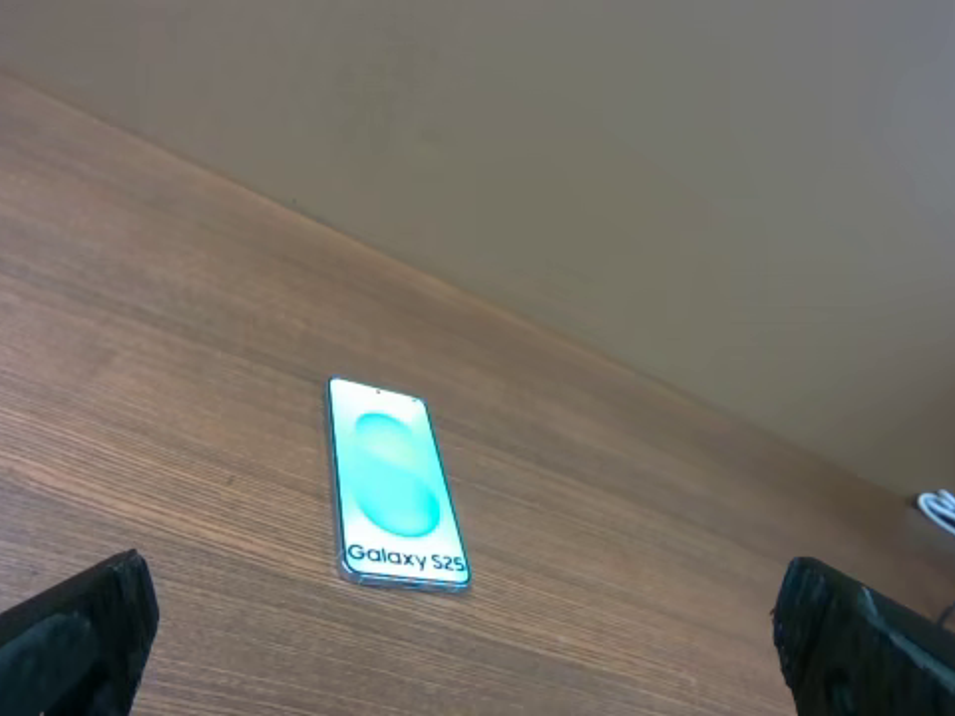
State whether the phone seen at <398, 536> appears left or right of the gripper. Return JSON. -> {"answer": "left"}
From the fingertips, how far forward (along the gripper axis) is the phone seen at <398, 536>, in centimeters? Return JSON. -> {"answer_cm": 18.3}
